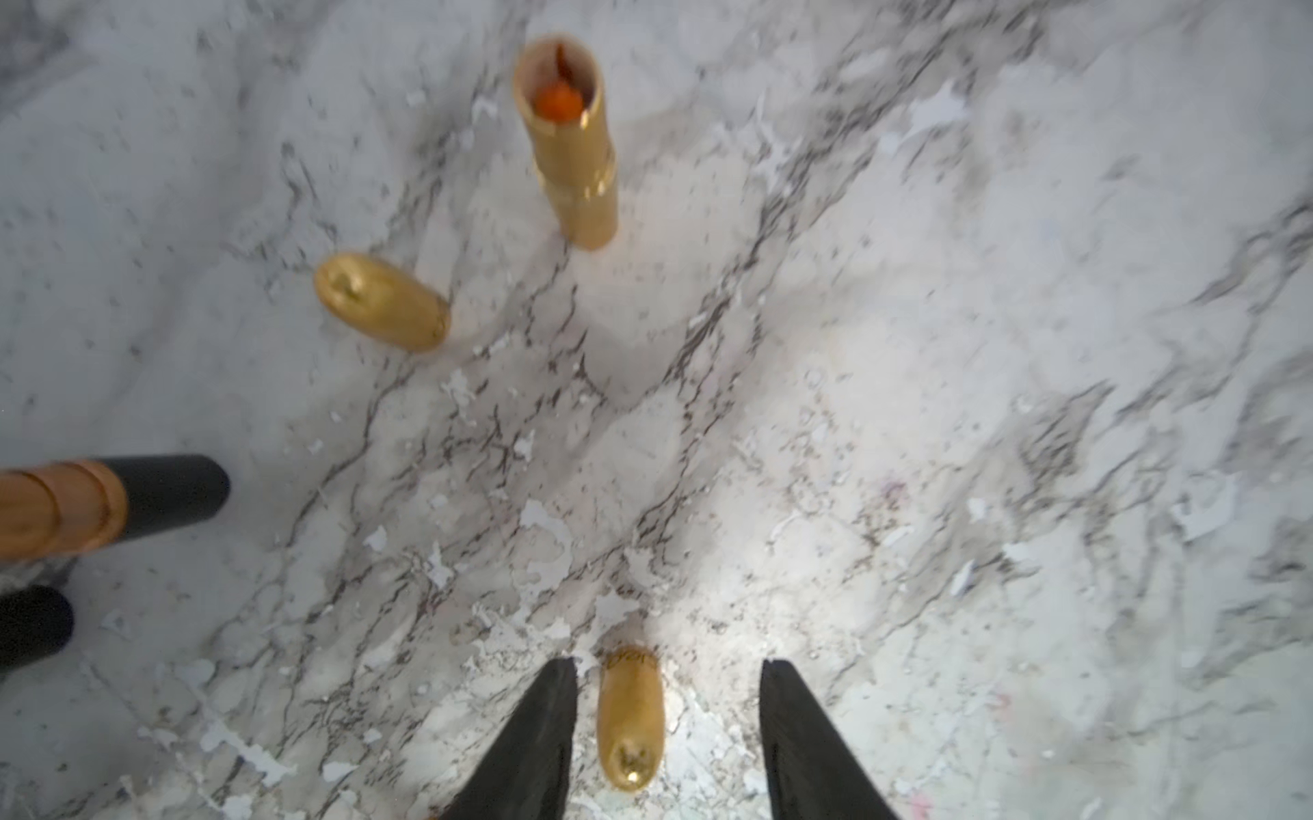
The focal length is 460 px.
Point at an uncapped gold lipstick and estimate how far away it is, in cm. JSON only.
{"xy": [572, 141], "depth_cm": 8.8}
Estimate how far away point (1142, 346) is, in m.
0.152
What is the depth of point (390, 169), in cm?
13.6
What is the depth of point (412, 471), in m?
0.137
